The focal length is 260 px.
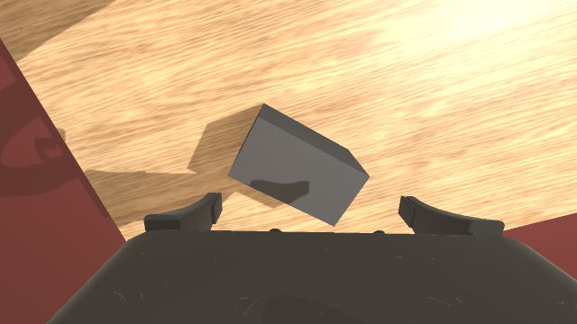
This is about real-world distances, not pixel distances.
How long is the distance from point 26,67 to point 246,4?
0.678 feet

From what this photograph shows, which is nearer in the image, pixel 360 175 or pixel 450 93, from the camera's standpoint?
pixel 360 175

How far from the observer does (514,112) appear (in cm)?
26.5

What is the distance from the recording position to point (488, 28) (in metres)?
0.237

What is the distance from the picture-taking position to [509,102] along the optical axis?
0.855ft

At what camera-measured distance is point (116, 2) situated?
0.221 meters

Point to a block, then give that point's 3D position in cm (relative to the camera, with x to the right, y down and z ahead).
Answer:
[298,166], at (0.8, 0.4, 20.1)

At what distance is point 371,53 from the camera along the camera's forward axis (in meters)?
0.241

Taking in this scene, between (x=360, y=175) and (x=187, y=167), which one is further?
(x=187, y=167)

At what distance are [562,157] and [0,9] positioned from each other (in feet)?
1.822

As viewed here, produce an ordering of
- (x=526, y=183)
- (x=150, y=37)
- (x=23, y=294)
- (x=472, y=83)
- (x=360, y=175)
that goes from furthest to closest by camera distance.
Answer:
1. (x=23, y=294)
2. (x=526, y=183)
3. (x=472, y=83)
4. (x=150, y=37)
5. (x=360, y=175)

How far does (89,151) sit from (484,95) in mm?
398

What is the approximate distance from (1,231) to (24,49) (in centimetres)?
144.9

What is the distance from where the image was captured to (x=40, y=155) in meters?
1.042

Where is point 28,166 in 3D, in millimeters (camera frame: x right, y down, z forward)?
(-1048, 16, 1056)

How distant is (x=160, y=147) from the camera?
26.6cm

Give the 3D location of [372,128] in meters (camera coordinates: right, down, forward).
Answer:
(0.085, -0.034, 0.266)

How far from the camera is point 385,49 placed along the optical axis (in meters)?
0.240
